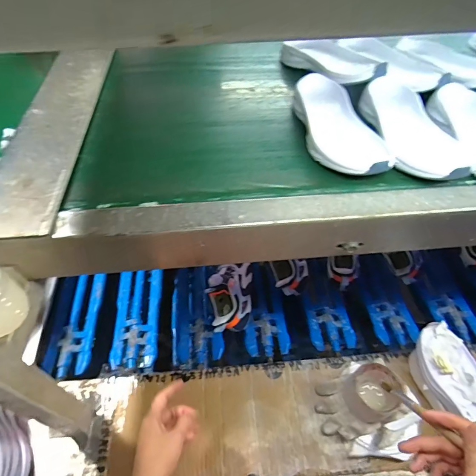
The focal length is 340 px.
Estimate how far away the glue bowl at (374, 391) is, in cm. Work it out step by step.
Endpoints: (342, 391), (404, 391)
Physical size ≈ 10.6 cm
Apparent size = 404 - 342 = 62 px
Depth = focal length × physical size / apparent size = 340 × 10.6 / 62 = 58.1 cm
